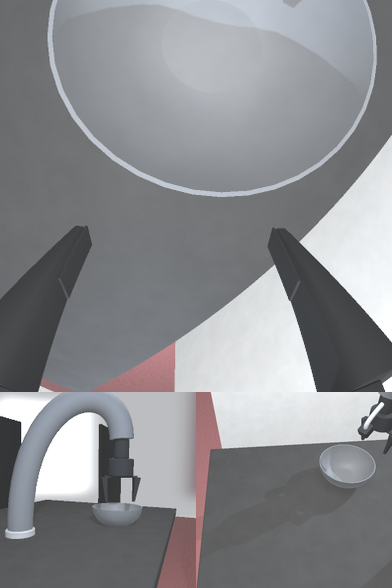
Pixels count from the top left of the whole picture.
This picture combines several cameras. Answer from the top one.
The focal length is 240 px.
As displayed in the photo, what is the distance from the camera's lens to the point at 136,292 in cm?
26.9

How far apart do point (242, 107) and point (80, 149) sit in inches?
5.45

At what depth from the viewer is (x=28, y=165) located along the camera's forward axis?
0.632 ft

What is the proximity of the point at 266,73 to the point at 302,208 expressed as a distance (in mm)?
133

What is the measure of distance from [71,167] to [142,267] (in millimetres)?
128

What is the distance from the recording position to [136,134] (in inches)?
5.93

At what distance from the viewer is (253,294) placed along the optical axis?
693mm

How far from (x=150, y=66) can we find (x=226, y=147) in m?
0.08

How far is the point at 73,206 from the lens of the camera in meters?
0.21

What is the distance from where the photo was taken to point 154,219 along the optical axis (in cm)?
22.6

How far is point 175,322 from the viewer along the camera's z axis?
0.979 ft

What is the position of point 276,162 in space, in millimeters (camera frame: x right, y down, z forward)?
(53, -22, 153)

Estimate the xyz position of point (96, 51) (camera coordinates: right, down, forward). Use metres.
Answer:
(-0.062, -0.094, 0.130)

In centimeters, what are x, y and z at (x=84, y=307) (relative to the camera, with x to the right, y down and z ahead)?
(-14.9, 15.0, 28.1)

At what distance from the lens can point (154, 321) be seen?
29.6cm

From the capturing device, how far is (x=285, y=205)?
227mm

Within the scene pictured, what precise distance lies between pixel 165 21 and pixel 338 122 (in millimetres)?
140

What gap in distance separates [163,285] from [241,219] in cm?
11.8
